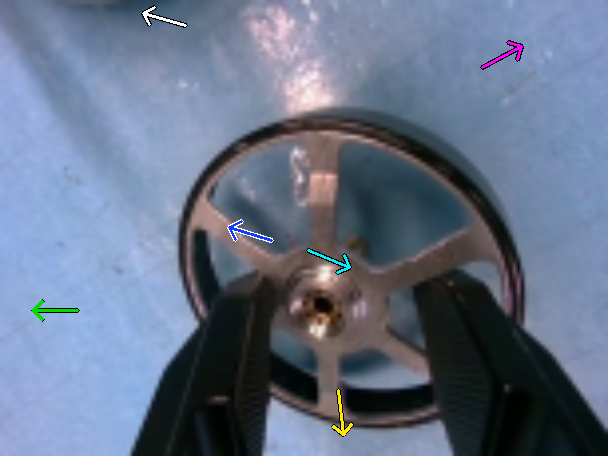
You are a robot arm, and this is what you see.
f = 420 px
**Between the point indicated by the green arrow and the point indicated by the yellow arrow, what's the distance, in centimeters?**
11.4 cm

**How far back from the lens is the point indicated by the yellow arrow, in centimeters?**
12.8 cm

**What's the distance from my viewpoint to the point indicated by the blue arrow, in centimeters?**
11.3 cm

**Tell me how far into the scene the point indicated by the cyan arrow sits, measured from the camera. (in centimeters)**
10.0 cm

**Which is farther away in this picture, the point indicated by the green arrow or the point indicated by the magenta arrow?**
The point indicated by the green arrow

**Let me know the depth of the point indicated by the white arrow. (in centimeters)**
11.3 cm

